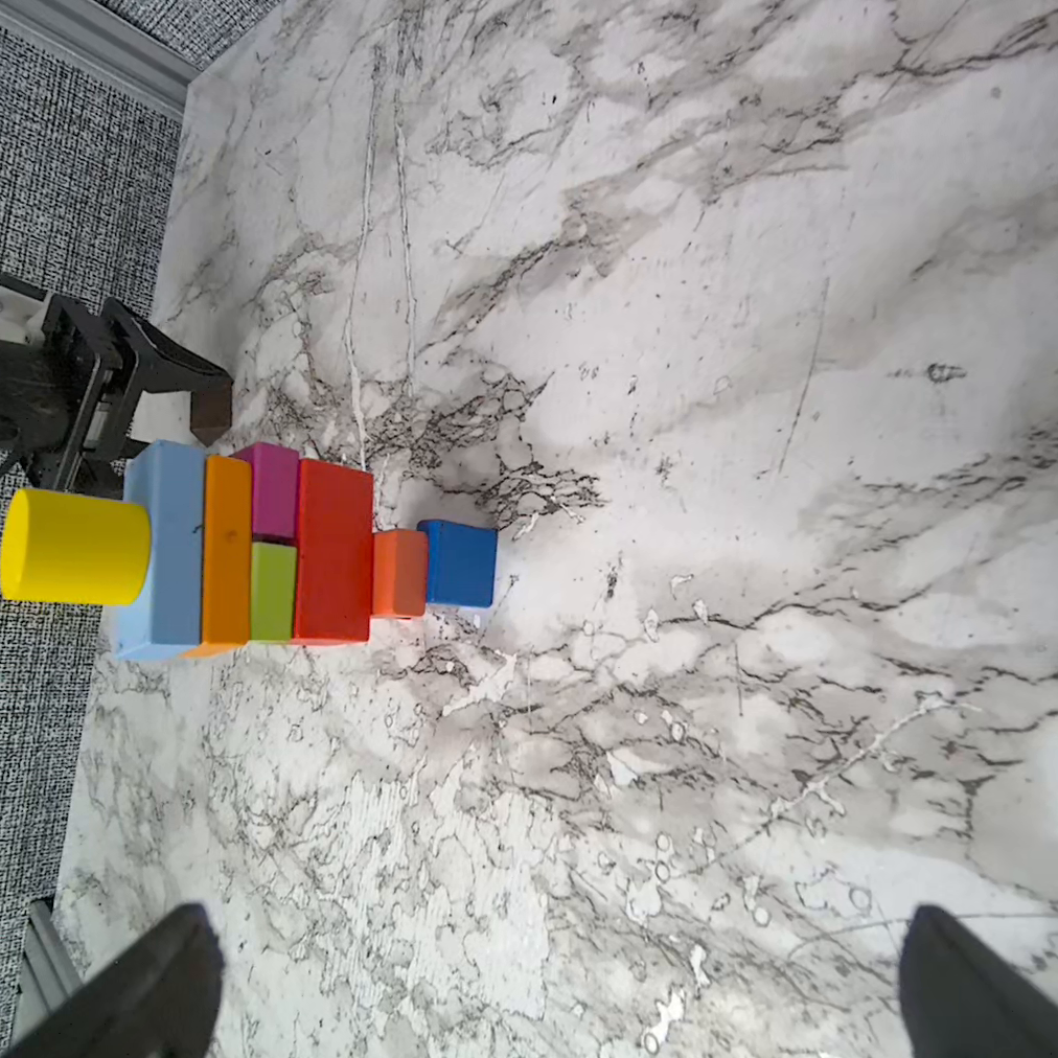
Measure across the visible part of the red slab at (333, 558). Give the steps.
Real span: about 6.0 cm
Opposite edges: (331, 643), (337, 465)
Apparent span = sqrt((337 - 331)^2 + (643 - 465)^2) = 178 px
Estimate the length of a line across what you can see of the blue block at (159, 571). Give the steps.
Real span: about 6.3 cm
Opposite edges: (156, 660), (165, 441)
Apparent span = sqrt((165 - 156)^2 + (660 - 441)^2) = 219 px
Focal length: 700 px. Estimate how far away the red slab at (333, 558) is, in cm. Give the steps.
Distance = focal length * real span / apparent span = 700 * 6.0 / 178 = 23.6 cm
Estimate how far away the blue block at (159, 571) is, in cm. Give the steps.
Distance = focal length * real span / apparent span = 700 * 6.3 / 219 = 20.1 cm
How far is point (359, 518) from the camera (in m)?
0.260
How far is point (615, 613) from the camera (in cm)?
24.1
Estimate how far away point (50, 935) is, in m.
0.608
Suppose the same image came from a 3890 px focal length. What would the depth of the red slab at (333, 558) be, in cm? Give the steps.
Distance = focal length * real span / apparent span = 3890 * 6.0 / 178 = 131.1 cm
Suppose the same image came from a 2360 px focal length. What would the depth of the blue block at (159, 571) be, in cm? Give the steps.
Distance = focal length * real span / apparent span = 2360 * 6.3 / 219 = 67.9 cm
